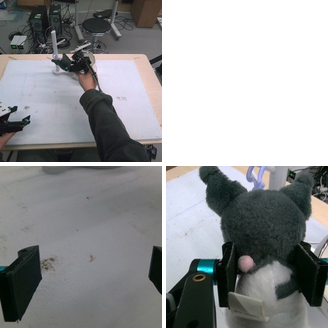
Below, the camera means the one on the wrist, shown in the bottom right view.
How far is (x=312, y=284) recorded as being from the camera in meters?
0.071

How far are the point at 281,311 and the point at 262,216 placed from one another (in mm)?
51

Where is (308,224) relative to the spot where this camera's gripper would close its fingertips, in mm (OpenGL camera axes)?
(109, 50, -170)

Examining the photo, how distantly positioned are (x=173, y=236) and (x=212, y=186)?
0.231 m

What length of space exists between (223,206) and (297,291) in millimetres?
66

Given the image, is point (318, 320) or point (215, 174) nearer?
point (215, 174)

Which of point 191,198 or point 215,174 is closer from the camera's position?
point 215,174

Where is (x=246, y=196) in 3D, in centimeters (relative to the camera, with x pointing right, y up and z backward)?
(0.0, 2.8, -8.1)

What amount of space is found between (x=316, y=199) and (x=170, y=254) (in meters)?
0.333

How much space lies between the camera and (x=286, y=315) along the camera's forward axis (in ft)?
0.256

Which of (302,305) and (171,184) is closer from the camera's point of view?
(302,305)

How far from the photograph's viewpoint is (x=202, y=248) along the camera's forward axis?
0.873ft

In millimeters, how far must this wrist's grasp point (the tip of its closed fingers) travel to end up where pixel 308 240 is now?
184

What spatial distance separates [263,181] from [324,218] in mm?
170

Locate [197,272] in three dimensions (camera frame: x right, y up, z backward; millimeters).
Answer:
(-26, -13, -77)

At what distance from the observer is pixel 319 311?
0.189 m

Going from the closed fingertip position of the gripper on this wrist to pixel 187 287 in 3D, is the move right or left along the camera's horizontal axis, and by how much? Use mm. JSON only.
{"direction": "left", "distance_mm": 36}

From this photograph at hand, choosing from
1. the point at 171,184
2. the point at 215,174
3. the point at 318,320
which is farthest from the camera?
the point at 171,184

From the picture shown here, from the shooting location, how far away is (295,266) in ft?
0.281

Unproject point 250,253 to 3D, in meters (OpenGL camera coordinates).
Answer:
(0.002, -0.003, -0.079)

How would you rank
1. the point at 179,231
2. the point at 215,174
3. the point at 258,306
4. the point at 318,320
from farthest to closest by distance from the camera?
1. the point at 179,231
2. the point at 318,320
3. the point at 215,174
4. the point at 258,306

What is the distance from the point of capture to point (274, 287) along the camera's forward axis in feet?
0.246

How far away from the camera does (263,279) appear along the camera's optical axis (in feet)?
0.248

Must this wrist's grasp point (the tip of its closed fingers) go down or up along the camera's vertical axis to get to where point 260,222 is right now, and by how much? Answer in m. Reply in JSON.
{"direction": "up", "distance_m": 0.019}

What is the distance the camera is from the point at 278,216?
7.6 centimetres

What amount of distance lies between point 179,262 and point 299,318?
225 mm

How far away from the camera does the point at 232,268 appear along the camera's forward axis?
0.076 metres
